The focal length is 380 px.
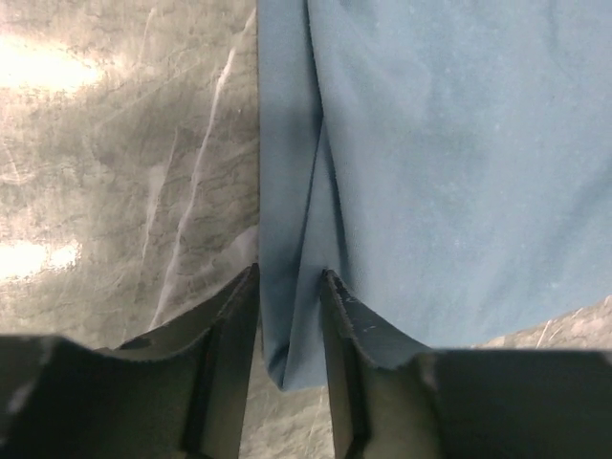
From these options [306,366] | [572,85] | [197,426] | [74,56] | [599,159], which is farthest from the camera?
[599,159]

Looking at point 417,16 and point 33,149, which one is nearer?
point 33,149

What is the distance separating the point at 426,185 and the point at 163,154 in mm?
115

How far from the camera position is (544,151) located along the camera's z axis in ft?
0.684

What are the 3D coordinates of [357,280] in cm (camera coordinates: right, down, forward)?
(2.3, 2.1, 16.5)

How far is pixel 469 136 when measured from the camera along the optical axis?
0.182 metres

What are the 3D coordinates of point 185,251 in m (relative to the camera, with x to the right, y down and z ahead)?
(-0.047, 0.008, 0.146)

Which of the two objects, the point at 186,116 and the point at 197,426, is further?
the point at 186,116

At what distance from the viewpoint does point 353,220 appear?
0.516 feet

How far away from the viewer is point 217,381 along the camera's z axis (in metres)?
0.087

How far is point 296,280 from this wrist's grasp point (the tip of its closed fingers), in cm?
1.2

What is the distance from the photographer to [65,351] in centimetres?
3.8

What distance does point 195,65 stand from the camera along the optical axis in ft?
0.429

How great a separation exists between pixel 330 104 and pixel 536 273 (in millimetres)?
166

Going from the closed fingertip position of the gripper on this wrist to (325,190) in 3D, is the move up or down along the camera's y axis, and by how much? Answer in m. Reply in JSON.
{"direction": "up", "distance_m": 0.035}

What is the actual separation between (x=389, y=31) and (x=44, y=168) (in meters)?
0.137

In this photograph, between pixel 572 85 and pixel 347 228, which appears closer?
pixel 347 228

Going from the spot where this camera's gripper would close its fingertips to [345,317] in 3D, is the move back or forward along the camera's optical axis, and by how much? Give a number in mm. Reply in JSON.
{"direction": "back", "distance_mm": 56}

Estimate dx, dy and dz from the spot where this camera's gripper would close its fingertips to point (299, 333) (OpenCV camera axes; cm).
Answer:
(0.4, 2.6, 1.3)

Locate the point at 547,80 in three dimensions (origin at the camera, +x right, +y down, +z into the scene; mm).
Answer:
(131, -82, 200)

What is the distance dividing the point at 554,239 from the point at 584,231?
26 mm

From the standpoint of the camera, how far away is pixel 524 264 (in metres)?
0.215

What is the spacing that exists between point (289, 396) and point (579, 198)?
0.685 feet

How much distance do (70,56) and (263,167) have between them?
72mm

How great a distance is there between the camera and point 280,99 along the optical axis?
0.146 metres

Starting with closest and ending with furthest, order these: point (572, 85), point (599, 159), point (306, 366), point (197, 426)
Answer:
point (197, 426)
point (306, 366)
point (572, 85)
point (599, 159)

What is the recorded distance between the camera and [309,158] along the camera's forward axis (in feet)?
0.511
